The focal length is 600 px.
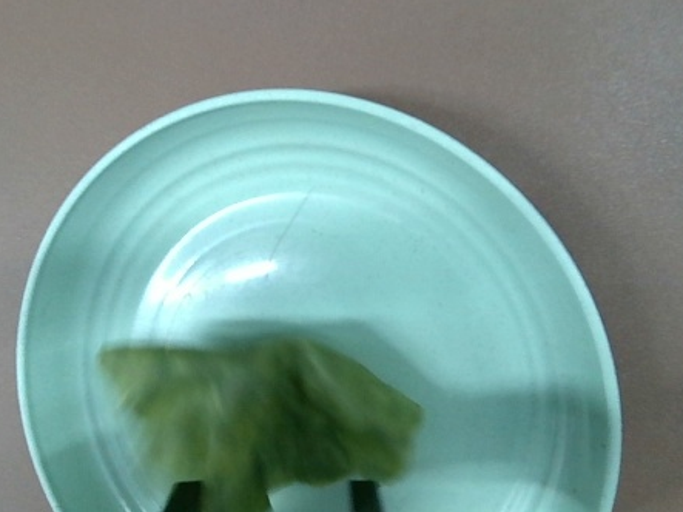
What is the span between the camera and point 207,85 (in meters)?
0.207

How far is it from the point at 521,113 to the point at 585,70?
0.020m

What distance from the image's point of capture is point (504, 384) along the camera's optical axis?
0.178 meters

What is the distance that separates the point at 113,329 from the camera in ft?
0.708

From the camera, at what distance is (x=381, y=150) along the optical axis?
0.576ft

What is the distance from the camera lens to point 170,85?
0.690ft

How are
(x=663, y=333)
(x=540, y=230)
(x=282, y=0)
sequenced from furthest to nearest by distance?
(x=282, y=0), (x=663, y=333), (x=540, y=230)

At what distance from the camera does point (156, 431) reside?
0.607 feet

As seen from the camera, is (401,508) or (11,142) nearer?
(401,508)

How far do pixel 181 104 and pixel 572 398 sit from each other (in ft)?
0.520

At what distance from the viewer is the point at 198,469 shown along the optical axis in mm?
172

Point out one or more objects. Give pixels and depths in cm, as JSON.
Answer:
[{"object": "mint green plate", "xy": [480, 259], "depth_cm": 17.5}, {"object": "green lettuce", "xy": [265, 414], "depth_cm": 17.7}]

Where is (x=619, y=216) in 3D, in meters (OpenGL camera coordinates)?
(0.080, 0.011, -0.176)

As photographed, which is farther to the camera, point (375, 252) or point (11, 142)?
point (11, 142)

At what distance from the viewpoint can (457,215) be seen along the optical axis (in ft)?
0.570

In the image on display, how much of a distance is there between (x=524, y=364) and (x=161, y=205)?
128 millimetres

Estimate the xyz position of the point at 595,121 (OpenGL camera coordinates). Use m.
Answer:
(0.073, 0.038, -0.176)

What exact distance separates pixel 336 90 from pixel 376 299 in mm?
68
